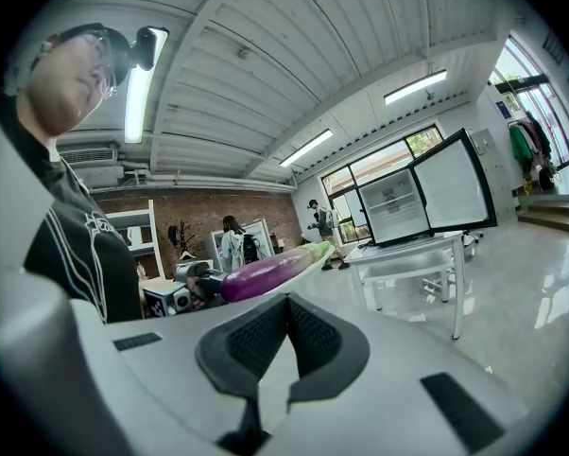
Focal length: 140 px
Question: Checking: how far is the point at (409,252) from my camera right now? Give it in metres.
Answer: 0.68 meters.

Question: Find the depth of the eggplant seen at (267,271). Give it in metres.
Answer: 0.18 meters.

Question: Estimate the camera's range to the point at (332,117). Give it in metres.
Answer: 2.15 meters.

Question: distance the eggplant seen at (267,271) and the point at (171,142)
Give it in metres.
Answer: 2.64 meters.

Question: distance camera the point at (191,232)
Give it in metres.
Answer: 2.35 meters.

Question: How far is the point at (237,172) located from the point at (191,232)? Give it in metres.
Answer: 1.74 meters.

